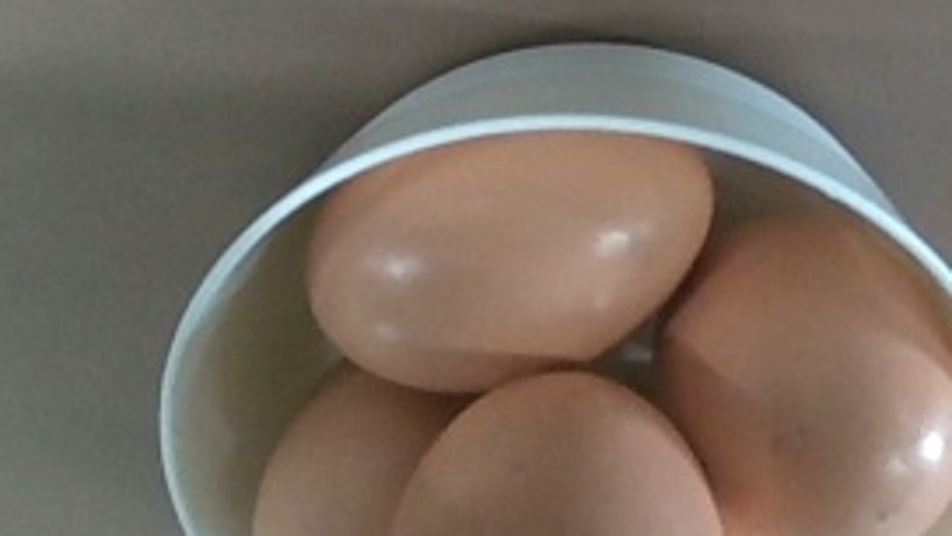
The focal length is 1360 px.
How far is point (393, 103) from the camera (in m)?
0.21
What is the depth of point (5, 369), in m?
0.24
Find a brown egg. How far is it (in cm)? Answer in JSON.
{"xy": [474, 264], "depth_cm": 17.7}
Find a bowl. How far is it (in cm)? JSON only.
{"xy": [250, 352], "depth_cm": 19.8}
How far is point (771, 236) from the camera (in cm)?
19.2
